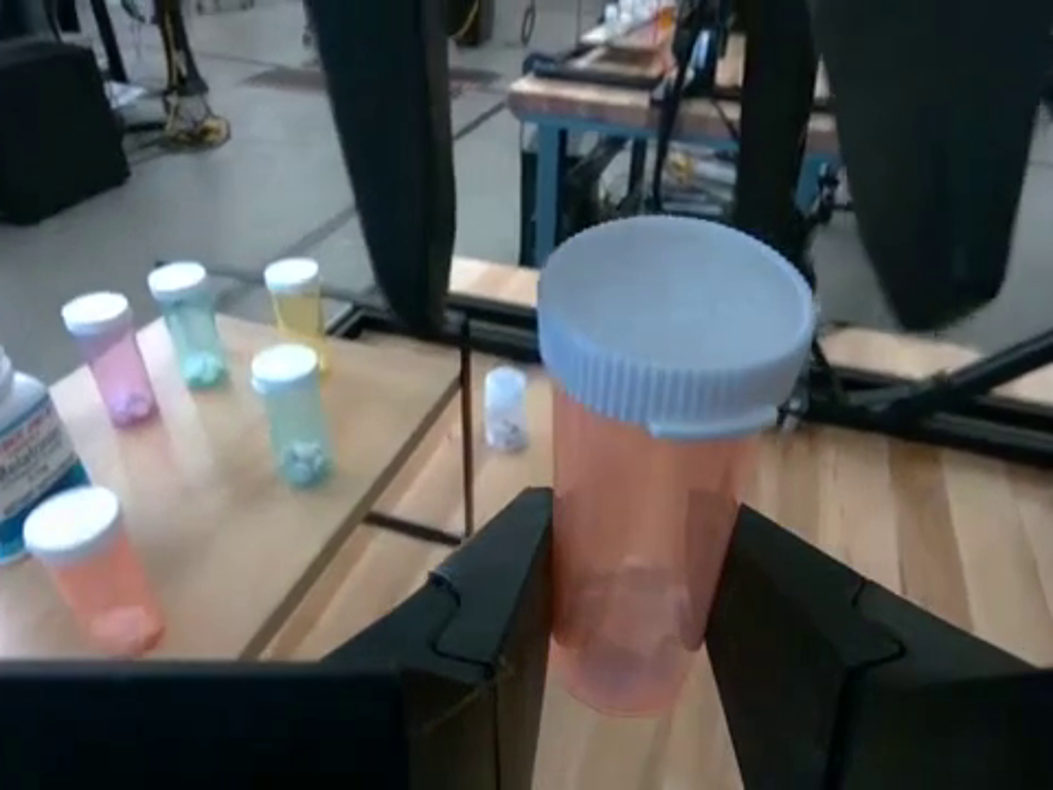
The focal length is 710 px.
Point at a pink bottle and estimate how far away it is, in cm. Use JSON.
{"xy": [95, 314], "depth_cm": 32.5}
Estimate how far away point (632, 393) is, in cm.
6.5
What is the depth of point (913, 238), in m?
0.06
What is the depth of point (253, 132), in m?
3.71
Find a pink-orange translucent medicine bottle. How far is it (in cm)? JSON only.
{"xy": [75, 536], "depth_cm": 21.7}
